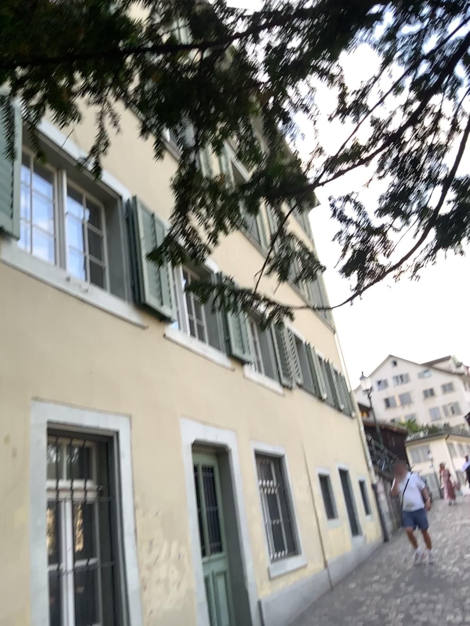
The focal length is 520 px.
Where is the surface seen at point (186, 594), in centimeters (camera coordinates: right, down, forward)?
(-43, 244, 452)

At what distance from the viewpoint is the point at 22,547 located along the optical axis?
305 centimetres

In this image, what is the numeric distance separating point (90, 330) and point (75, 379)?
48 cm

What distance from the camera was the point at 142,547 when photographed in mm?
4160

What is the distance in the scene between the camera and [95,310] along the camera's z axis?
4.41 metres

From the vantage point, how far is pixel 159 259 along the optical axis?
1.25m

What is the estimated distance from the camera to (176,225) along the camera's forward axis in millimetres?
1200

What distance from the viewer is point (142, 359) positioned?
195 inches

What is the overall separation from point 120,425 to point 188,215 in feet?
11.1

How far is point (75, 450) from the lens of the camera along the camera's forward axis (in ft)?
12.9

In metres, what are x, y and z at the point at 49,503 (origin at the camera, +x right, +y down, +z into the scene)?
(-1.30, 1.34, 3.63)

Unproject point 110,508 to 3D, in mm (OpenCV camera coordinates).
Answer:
(-976, 1532, 4062)

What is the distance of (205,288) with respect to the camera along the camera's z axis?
1715mm

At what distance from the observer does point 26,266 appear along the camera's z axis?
3.73 meters
